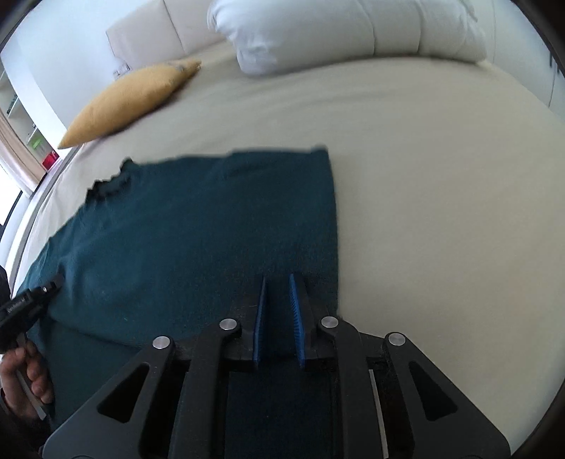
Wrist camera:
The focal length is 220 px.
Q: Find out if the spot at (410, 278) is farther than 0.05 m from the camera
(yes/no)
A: Yes
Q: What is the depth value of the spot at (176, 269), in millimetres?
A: Approximately 145 mm
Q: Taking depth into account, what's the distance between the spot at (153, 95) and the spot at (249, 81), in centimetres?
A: Approximately 28.8 cm
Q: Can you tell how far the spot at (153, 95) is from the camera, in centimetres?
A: Approximately 41.3 cm
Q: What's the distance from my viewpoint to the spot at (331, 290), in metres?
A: Approximately 0.116 m
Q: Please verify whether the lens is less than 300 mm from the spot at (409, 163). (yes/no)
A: Yes
